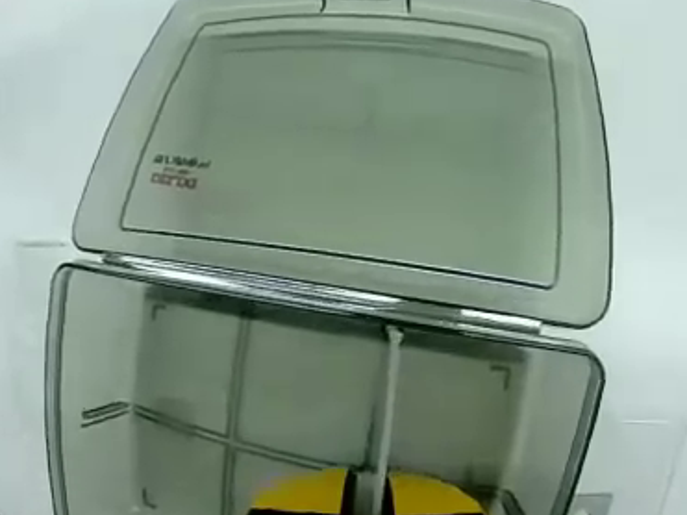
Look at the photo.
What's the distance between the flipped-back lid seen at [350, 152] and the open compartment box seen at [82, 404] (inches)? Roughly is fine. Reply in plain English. I'd say 5 in.
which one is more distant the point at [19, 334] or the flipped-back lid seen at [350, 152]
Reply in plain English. Looks like the point at [19, 334].
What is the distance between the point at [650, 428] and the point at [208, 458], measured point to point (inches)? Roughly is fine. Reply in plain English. They're about 7 in apart.
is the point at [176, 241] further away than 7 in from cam Nope
